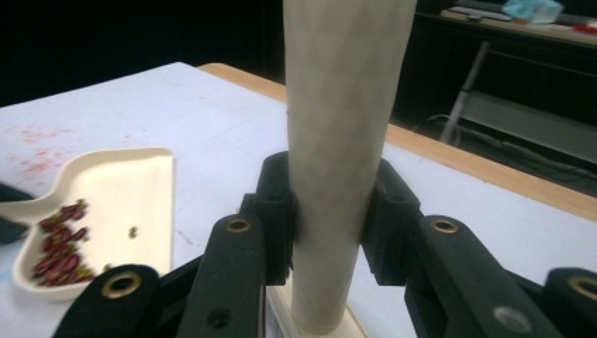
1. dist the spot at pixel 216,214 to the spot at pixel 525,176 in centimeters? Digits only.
42.5
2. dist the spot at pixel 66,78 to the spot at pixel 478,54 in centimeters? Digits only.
161.8
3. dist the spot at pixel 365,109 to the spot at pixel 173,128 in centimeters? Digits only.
40.7
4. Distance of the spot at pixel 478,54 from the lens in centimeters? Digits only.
136.3
